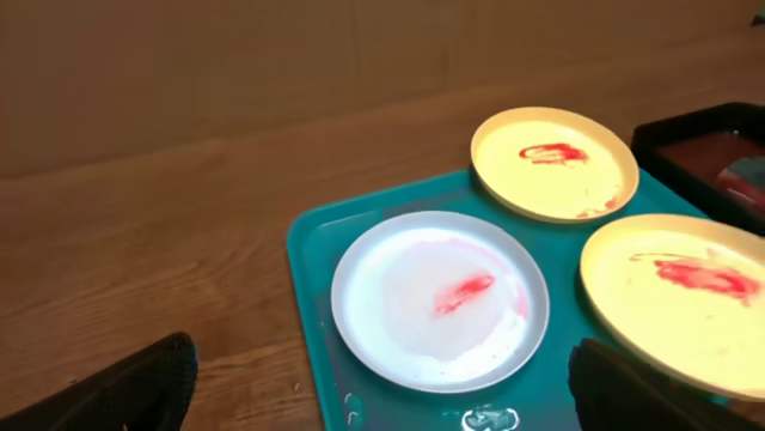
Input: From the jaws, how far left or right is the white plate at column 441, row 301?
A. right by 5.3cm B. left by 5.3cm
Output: A
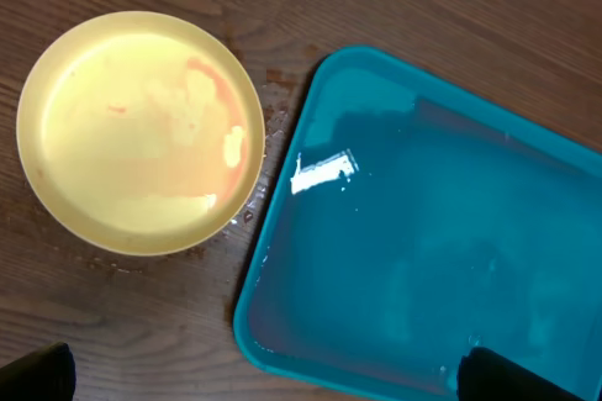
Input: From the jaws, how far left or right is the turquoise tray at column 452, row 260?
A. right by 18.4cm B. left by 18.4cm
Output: A
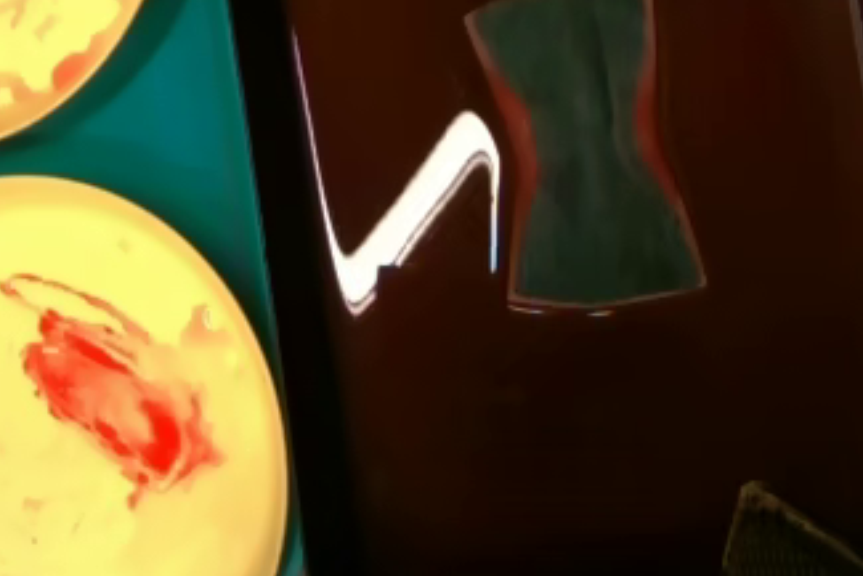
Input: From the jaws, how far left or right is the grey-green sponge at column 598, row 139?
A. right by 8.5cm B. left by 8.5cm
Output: A
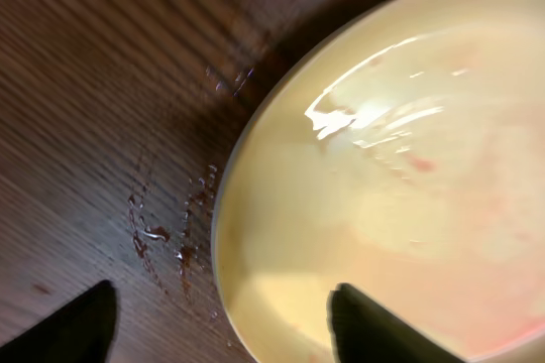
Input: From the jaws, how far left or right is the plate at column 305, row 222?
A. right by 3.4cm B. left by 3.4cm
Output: A
